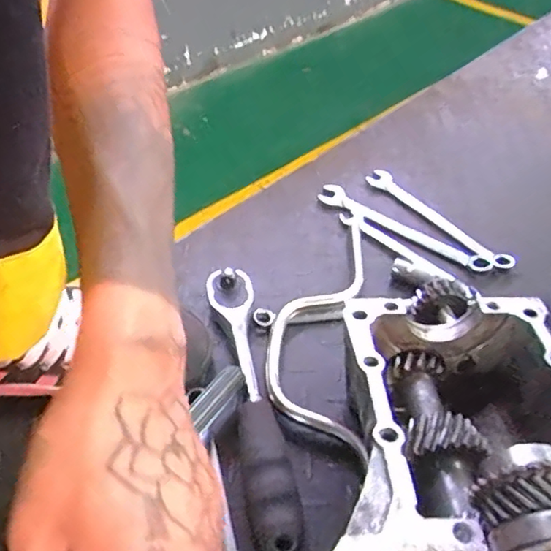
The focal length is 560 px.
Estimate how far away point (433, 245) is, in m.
0.58
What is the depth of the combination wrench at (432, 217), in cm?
60.7
